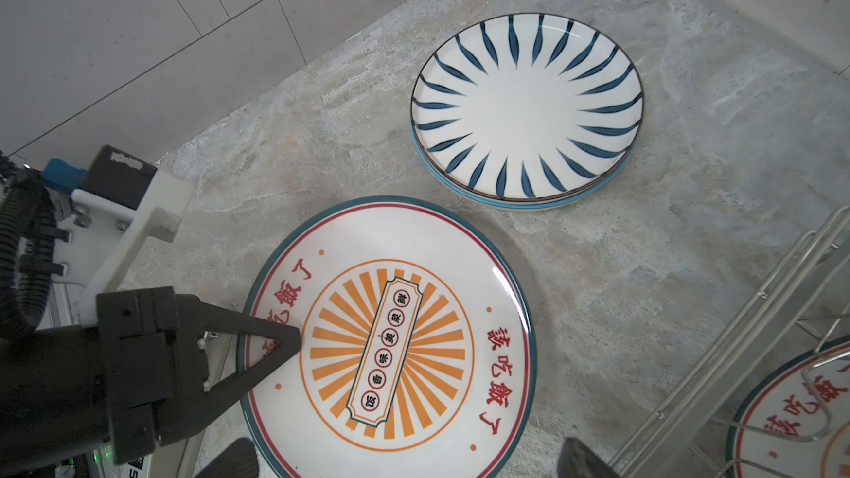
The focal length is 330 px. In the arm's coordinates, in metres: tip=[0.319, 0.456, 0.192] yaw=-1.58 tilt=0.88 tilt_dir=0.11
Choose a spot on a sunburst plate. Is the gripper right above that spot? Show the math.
Sunburst plate: pixel (388, 360)
Spot straight below the gripper: (425, 436)
Offset right in the image ≈ -0.026 m
Offset up in the image ≈ 0.049 m
Image right, in the arm's axes = (cos(yaw), sin(yaw)) = (cos(-1.58), sin(-1.58)) = (-0.009, -1.000)
Image up, in the arm's axes = (-sin(yaw), cos(yaw)) = (1.000, -0.009)
Move = offset right × image right + offset up × image up = -0.026 × (-0.009, -1.000) + 0.049 × (1.000, -0.009) = (0.049, 0.026) m
Goal = tip + move = (0.319, 0.456) + (0.049, 0.026) = (0.368, 0.482) m
Distance to move = √(0.049² + 0.026²) = 0.055 m
Lined up (within 0.02 m)? 0.055 ≥ 0.02, so no
